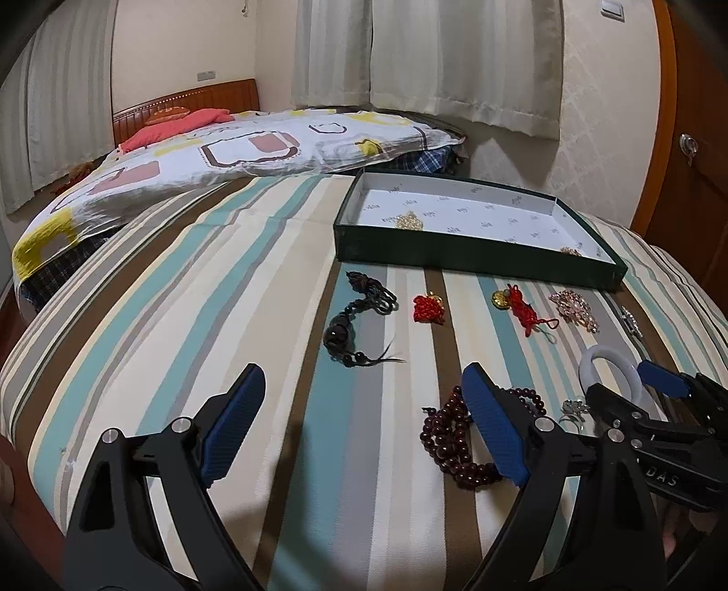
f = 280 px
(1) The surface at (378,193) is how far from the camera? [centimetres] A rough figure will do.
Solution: The camera is 39 cm from the surface at (378,193).
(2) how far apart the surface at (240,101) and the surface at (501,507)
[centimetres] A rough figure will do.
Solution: I get 291 cm.
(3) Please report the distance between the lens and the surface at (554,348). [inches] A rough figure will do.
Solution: It's about 7 in away.
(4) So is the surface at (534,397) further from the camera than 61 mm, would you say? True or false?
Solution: true
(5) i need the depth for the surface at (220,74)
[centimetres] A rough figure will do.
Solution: The surface at (220,74) sits about 172 cm away.
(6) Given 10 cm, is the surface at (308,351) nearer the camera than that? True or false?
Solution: false
